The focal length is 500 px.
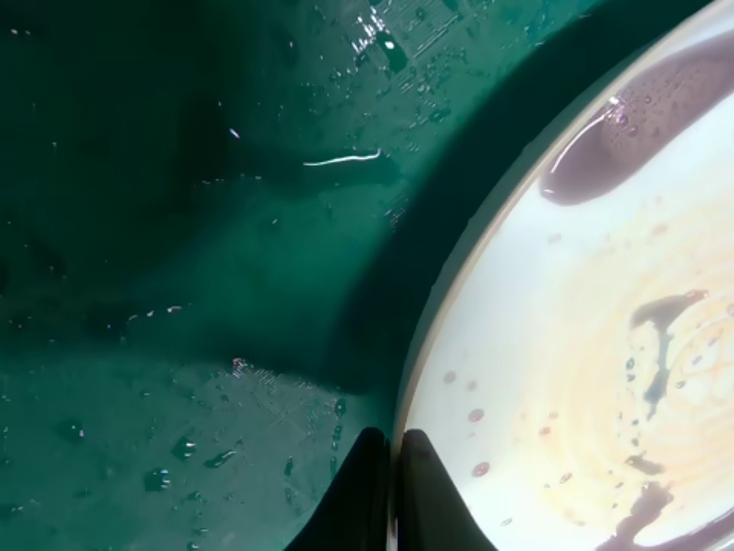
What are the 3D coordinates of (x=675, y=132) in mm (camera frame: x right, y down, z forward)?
(61, -28, 94)

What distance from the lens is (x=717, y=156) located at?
98 millimetres

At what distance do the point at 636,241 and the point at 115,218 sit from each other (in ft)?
0.33

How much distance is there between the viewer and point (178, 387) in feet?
0.32

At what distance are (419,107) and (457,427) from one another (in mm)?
69

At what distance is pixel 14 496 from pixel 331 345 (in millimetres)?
68

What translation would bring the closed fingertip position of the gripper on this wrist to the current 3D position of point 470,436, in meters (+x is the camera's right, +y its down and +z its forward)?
(0.020, 0.003, 0.018)

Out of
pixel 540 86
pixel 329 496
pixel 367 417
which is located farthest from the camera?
pixel 367 417

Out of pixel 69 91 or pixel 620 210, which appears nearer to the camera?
pixel 69 91

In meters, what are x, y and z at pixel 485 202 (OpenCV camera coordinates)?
(0.023, -0.014, 0.095)

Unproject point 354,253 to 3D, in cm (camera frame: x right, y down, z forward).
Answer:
(-0.2, -0.4, 9.4)

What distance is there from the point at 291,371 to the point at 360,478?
0.112 feet

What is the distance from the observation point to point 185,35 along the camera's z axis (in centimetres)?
7.4

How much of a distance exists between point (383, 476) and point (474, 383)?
0.04m

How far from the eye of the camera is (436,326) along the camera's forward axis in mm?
101

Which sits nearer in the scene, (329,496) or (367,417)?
(329,496)

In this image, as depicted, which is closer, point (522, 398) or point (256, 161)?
point (256, 161)

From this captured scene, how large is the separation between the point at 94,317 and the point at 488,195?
0.245 feet

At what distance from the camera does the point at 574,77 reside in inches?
3.50

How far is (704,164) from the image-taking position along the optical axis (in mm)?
98

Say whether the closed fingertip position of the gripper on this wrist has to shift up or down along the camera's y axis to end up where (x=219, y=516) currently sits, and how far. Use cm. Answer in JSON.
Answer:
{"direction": "down", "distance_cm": 2.0}

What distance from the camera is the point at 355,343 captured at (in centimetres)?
10.2

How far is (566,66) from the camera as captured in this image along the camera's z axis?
8.8cm

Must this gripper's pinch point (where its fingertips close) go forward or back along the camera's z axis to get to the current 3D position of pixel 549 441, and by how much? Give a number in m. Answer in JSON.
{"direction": "forward", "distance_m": 0.025}

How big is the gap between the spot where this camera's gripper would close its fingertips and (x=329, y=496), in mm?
29

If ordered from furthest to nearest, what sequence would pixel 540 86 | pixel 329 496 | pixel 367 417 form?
1. pixel 367 417
2. pixel 540 86
3. pixel 329 496

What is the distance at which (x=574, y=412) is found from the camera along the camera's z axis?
0.12 meters
